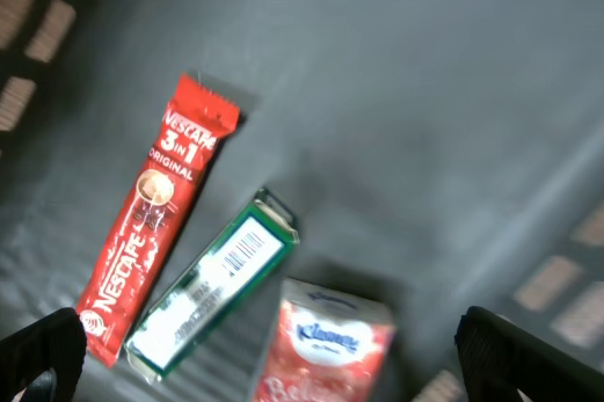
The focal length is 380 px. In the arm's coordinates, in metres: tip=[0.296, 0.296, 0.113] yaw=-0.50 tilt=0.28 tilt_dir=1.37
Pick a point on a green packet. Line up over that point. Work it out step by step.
Green packet: at (255, 241)
Going straight down, the gripper lands at: (285, 243)
Gap right in the image ~ -0.013 m
Gap up in the image ~ 0.001 m
Image right, in the arm's axes = (cos(yaw), sin(yaw)) = (cos(-0.50), sin(-0.50)) = (0.878, -0.479)
Image up, in the arm's axes = (-sin(yaw), cos(yaw)) = (0.479, 0.878)
Move = gap right * image right + gap up * image up = -0.013 * (0.878, -0.479) + 0.001 * (0.479, 0.878) = (-0.011, 0.007) m
Goal = tip + move = (0.296, 0.296) + (-0.011, 0.007) = (0.285, 0.303) m
Length of the move = sqrt((-0.011)**2 + 0.007**2) = 0.013 m
Lined up before the move (within 0.02 m)? 0.013 < 0.02, so yes
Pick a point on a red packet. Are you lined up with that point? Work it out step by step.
Red packet: at (201, 116)
Going straight down, the gripper lands at: (285, 243)
Gap right in the image ~ -0.041 m
Gap up in the image ~ 0.054 m
Image right, in the arm's axes = (cos(yaw), sin(yaw)) = (cos(-0.50), sin(-0.50)) = (0.878, -0.479)
Image up, in the arm's axes = (-sin(yaw), cos(yaw)) = (0.479, 0.878)
Move = gap right * image right + gap up * image up = -0.041 * (0.878, -0.479) + 0.054 * (0.479, 0.878) = (-0.010, 0.067) m
Goal = tip + move = (0.296, 0.296) + (-0.010, 0.067) = (0.286, 0.363) m
Length of the move = sqrt((-0.010)**2 + 0.067**2) = 0.068 m
Lined up (within 0.02 m)? 0.068 >= 0.02, so no
